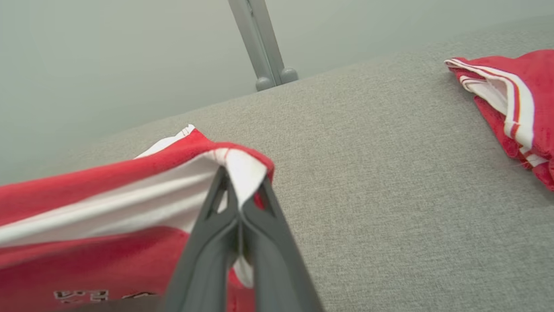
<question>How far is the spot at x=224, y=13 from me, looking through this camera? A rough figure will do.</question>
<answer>27 inches</answer>
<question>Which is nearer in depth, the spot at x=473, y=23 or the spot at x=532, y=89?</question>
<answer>the spot at x=532, y=89</answer>
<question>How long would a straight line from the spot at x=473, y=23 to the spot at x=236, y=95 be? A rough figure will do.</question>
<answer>21 inches</answer>
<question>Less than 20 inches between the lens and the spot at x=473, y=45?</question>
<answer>yes</answer>
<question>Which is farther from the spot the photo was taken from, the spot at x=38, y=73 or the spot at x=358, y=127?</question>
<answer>the spot at x=38, y=73</answer>
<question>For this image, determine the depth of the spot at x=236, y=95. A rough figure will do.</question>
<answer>32 inches</answer>
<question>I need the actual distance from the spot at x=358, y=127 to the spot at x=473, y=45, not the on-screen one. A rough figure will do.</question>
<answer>7 inches</answer>
